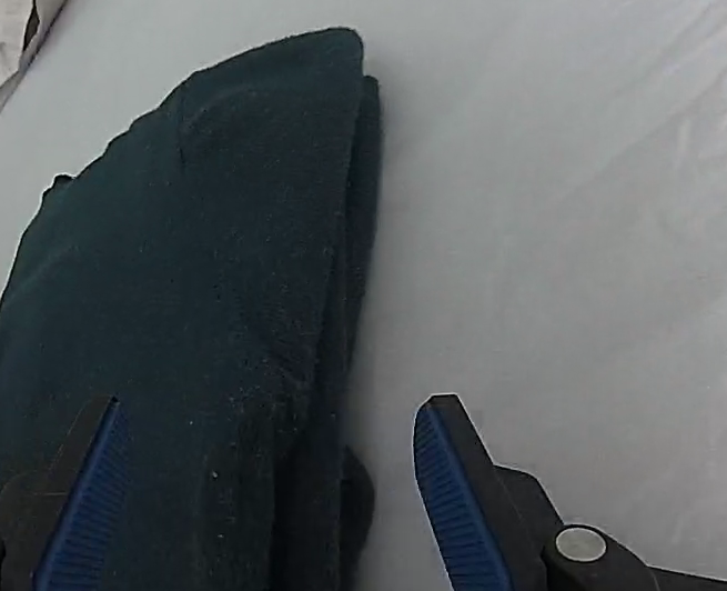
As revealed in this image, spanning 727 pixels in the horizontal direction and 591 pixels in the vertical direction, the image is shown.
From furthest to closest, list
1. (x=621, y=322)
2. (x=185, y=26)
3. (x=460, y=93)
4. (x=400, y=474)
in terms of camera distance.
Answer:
(x=185, y=26) → (x=460, y=93) → (x=400, y=474) → (x=621, y=322)

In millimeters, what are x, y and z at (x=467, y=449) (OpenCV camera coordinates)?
(16, 23, 102)

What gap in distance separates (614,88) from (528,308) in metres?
0.061

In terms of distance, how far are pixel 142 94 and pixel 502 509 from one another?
1.239 feet

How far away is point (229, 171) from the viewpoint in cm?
22.6

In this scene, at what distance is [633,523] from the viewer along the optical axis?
121 mm

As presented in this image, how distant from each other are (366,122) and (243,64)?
0.221 feet

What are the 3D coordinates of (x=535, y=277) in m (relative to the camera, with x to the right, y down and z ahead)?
(0.041, -0.004, 0.161)

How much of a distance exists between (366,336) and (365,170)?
0.056m

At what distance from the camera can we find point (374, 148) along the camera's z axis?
219 mm

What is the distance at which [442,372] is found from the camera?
0.554ft

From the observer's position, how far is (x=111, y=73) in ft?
1.536

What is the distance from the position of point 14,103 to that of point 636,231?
0.721 metres

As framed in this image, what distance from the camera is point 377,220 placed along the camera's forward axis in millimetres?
208

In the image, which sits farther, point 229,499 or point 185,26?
point 185,26

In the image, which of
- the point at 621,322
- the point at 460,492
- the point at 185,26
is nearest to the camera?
the point at 460,492

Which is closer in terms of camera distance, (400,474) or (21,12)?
(400,474)

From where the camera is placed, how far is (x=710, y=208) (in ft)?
0.437

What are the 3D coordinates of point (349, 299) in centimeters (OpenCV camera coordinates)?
(-0.4, 0.1, 19.6)

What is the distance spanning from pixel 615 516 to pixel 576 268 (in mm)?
57

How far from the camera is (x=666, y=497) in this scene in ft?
0.389

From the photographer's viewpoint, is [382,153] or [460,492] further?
[382,153]

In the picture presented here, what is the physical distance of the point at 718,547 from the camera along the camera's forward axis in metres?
0.108
